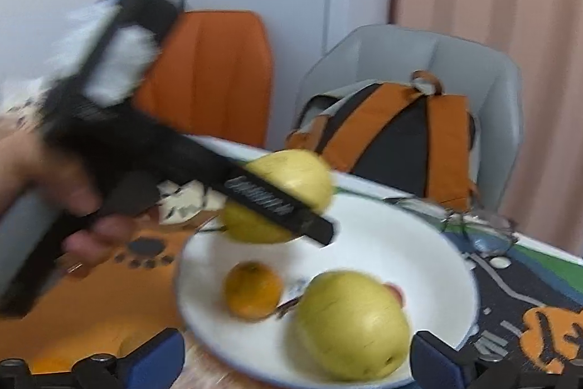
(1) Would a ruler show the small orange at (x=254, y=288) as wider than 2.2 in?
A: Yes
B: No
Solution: B
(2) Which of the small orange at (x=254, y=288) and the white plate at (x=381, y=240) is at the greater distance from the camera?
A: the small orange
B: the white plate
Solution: B
